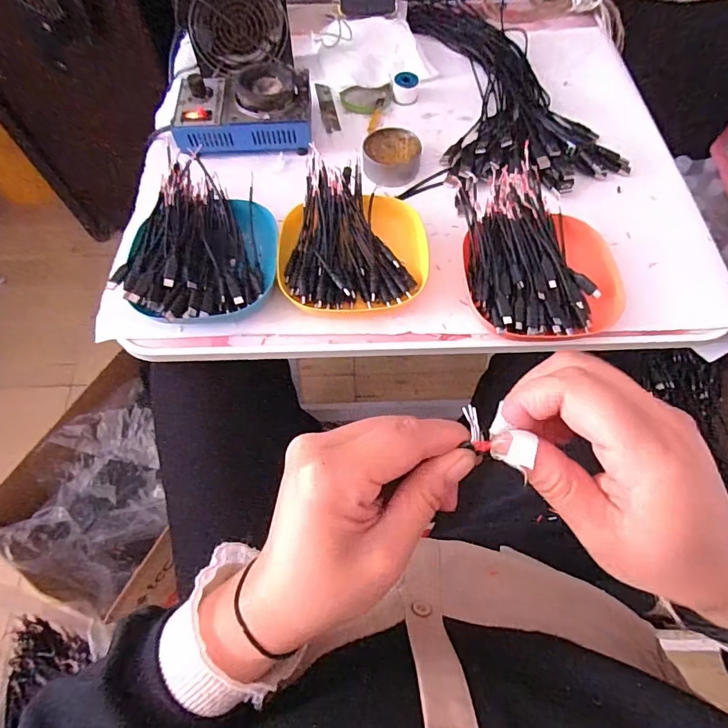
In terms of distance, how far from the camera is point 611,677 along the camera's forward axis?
237mm

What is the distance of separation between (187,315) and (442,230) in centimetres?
26.9

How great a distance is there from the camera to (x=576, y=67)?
0.599 metres

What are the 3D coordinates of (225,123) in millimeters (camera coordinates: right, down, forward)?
(-150, -260, 502)

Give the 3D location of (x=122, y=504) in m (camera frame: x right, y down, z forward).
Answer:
(-0.351, 0.204, 0.674)

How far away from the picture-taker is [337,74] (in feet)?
1.941

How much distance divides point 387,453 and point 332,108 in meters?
0.520

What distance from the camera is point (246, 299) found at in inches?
16.43

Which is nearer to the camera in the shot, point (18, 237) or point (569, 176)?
point (569, 176)

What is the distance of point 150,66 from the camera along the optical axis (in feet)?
2.563

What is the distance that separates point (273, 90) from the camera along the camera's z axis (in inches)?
19.94

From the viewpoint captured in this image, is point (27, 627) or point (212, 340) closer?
point (212, 340)

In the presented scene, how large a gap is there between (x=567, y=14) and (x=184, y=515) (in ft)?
2.670

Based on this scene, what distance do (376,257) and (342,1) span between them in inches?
15.74

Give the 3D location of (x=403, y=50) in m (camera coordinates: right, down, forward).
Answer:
(0.051, -0.406, 0.600)

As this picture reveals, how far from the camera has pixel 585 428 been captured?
0.599 feet

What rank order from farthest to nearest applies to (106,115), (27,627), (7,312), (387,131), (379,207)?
(7,312), (106,115), (27,627), (387,131), (379,207)

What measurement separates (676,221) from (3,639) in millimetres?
981

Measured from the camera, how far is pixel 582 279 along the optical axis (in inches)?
16.38

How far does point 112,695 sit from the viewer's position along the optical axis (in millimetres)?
225

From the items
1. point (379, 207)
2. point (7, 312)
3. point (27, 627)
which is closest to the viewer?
point (379, 207)

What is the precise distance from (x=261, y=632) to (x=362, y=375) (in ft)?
2.530

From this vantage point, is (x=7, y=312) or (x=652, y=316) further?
(x=7, y=312)
